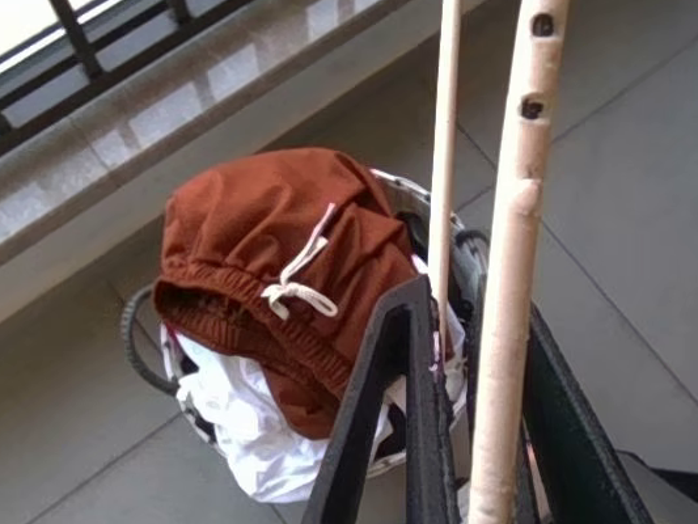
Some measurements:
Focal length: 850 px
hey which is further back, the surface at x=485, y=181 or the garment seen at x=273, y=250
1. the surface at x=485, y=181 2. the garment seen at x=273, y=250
1
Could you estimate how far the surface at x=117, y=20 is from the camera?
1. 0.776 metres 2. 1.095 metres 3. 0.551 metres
2
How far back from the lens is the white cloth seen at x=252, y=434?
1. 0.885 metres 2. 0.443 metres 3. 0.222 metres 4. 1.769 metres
1
